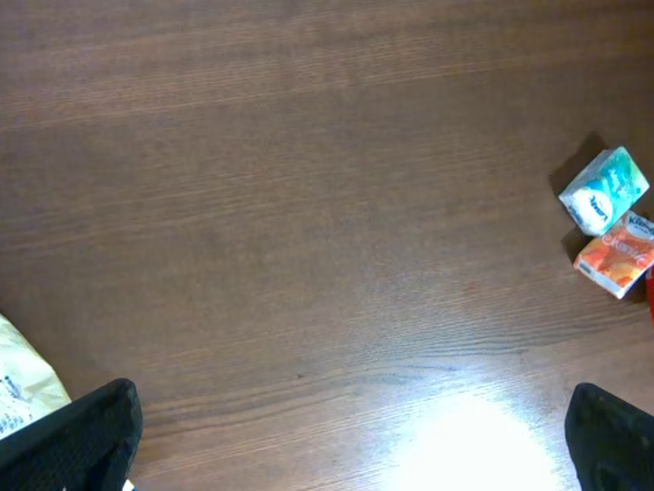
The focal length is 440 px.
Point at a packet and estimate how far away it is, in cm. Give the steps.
Pixel: (620, 254)
Opposite edges: (594, 280), (652, 224)
Span in pixels = √((652 − 594)² + (280 − 224)²) = 81 px
True span ≈ 7.6 cm
Depth = focal length × true span ÷ span in pixels = 440 × 7.6 ÷ 81 = 41.3 cm
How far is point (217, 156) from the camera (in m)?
0.382
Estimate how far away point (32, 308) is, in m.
0.352
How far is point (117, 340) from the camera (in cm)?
36.3
